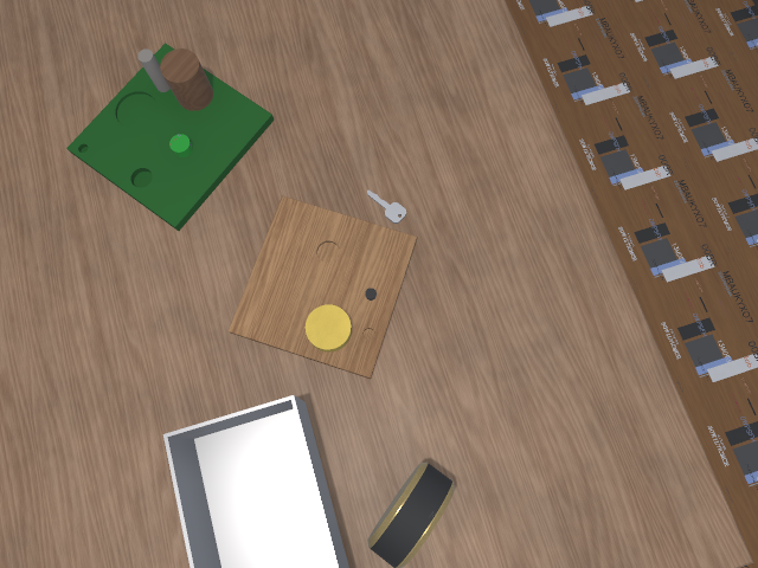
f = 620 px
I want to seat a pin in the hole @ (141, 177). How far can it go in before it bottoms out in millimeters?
8
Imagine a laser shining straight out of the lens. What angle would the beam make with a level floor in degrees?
75
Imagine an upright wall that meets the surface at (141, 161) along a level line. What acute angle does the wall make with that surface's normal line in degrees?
1
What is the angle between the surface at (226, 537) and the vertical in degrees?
90
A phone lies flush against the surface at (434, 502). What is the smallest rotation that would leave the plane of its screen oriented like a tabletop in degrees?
28
